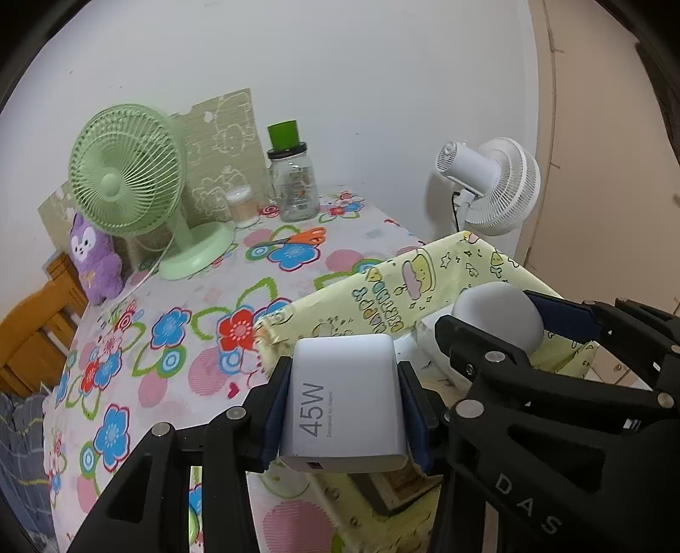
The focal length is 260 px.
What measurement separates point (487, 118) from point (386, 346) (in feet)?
3.02

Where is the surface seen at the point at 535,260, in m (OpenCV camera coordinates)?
(0.910, -0.172, 0.983)

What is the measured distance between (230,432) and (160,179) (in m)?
0.35

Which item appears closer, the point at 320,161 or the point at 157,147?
the point at 157,147

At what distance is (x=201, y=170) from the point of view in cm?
44.9

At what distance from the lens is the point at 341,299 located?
17.8 centimetres

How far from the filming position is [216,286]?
0.36 m

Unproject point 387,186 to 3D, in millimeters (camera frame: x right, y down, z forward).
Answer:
(122, -303, 663)

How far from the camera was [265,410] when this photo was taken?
7.7cm

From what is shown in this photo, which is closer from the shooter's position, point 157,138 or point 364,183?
point 157,138

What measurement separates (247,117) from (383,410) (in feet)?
1.89

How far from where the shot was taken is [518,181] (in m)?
0.47

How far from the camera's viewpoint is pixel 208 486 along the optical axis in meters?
0.04

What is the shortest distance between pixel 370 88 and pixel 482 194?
0.39m

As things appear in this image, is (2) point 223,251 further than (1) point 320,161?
No

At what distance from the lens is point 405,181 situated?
26.58 inches

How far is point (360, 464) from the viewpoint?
7.8 cm

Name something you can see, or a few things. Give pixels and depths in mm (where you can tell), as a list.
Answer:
- green desk fan (128, 170)
- glass jar (298, 183)
- green cup (283, 133): 364 mm
- purple plush toy (95, 263)
